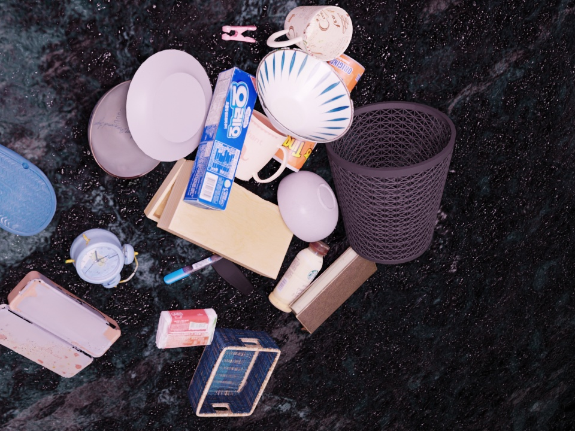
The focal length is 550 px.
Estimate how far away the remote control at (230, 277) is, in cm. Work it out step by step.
Edge pixels: (217, 261), (251, 292)
True size across the view ≈ 9.3 cm
Size in pixels = √((251 − 217)² + (292 − 261)²) = 46 px
Depth = focal length × true size ÷ size in pixels = 550 × 9.3 ÷ 46 = 111.2 cm
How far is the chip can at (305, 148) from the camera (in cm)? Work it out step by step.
Edge pixels: (356, 60), (286, 167)
True size across the view ≈ 22.6 cm
Size in pixels = √((356 − 286)² + (167 − 60)²) = 128 px
Depth = focal length × true size ÷ size in pixels = 550 × 22.6 ÷ 128 = 97.1 cm
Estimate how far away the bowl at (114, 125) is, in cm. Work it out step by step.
Edge pixels: (107, 91), (139, 177)
True size across the view ≈ 14.2 cm
Size in pixels = √((139 − 107)² + (177 − 91)²) = 92 px
Depth = focal length × true size ÷ size in pixels = 550 × 14.2 ÷ 92 = 84.9 cm
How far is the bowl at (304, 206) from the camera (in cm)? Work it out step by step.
Edge pixels: (307, 170), (307, 242)
True size across the view ≈ 13.1 cm
Size in pixels = 242 − 170 = 72 px
Depth = focal length × true size ÷ size in pixels = 550 × 13.1 ÷ 72 = 100.1 cm
